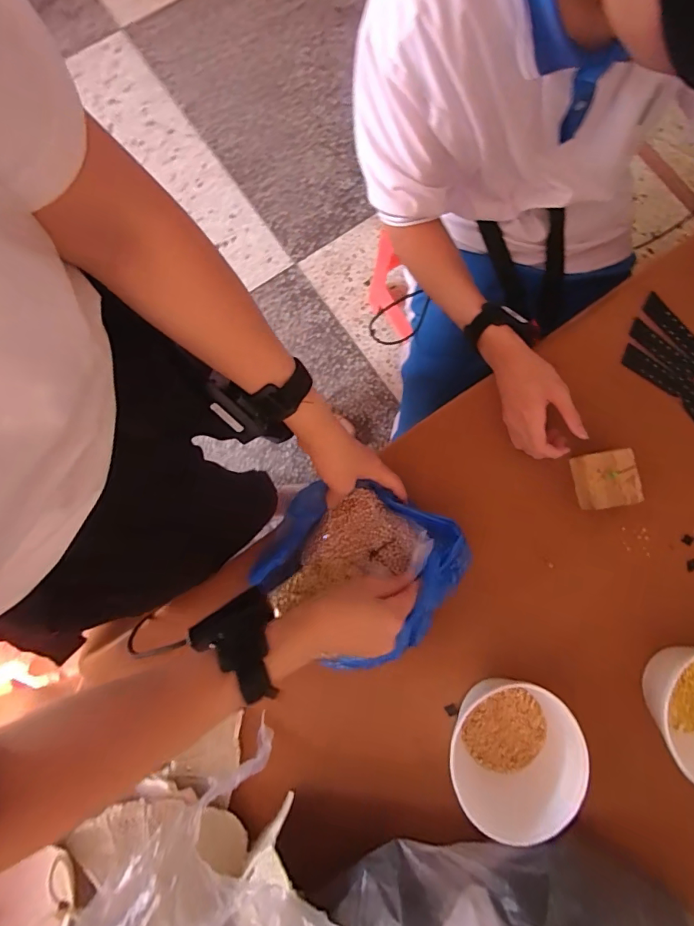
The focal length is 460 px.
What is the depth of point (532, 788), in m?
0.41
